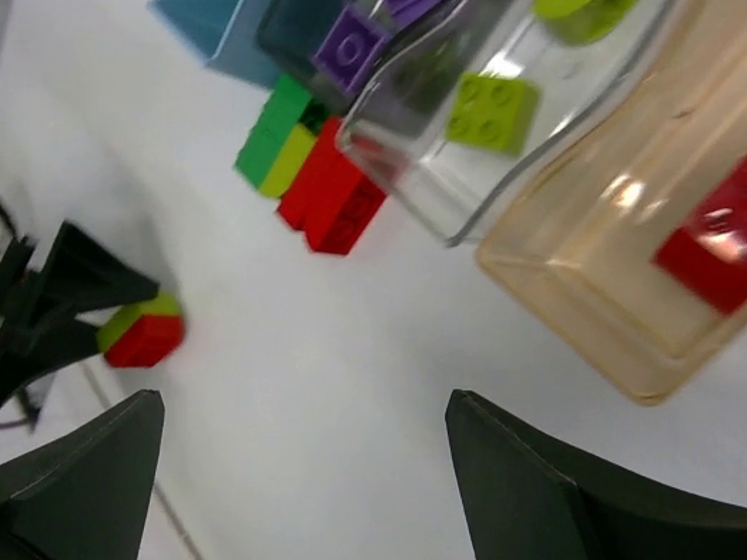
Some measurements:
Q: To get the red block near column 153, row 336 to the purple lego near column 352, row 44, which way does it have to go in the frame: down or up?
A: up
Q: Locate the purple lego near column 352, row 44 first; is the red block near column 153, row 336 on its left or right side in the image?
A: left
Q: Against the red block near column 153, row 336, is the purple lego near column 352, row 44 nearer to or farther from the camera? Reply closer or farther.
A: closer
